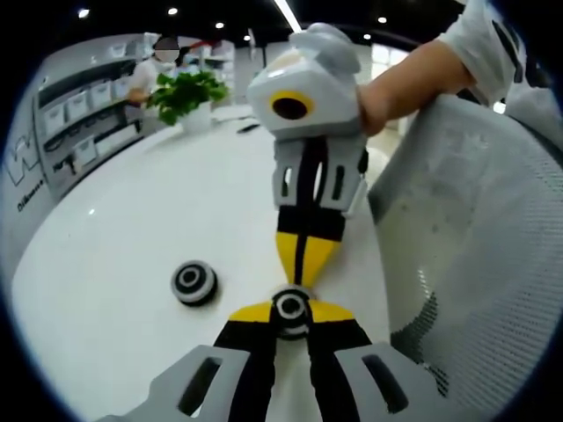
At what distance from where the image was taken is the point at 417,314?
137 millimetres

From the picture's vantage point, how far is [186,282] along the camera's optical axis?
0.437 ft

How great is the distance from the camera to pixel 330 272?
0.538ft

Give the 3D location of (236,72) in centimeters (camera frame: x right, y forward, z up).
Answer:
(-118.9, 328.8, 332.6)

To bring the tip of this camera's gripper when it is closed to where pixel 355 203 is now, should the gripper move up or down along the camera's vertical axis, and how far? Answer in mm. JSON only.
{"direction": "up", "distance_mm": 67}

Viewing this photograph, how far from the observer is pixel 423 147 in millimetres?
184

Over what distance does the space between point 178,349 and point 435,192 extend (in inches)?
11.71

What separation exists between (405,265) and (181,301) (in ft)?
0.76

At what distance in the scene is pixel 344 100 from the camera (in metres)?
0.10

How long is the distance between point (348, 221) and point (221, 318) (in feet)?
0.57

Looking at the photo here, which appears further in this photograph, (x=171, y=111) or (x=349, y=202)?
(x=171, y=111)

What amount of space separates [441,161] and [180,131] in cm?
103.3

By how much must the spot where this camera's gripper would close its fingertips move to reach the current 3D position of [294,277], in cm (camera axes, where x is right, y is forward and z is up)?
(0.2, 2.7, 1.0)

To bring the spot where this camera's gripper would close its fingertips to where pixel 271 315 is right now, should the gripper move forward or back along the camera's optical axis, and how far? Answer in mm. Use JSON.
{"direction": "back", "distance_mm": 26}

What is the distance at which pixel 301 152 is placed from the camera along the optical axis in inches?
5.93

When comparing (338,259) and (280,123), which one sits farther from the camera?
(338,259)

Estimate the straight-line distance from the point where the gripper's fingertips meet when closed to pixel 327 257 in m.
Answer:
0.04

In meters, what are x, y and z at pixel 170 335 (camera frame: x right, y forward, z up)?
(-0.098, 0.110, -0.100)

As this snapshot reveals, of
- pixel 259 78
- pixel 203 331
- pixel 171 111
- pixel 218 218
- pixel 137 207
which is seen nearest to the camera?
pixel 259 78

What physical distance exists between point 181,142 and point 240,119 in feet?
1.14

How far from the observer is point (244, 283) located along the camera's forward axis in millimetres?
156

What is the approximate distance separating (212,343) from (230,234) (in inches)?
4.77

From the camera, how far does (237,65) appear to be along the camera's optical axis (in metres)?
3.16

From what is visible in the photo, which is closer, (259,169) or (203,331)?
(203,331)

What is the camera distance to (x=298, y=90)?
93mm

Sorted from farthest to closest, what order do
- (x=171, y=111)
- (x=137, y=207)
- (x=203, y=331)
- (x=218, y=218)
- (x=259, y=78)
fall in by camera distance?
(x=171, y=111)
(x=137, y=207)
(x=218, y=218)
(x=203, y=331)
(x=259, y=78)

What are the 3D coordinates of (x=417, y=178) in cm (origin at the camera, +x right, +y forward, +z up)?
(16.9, 19.7, 4.8)
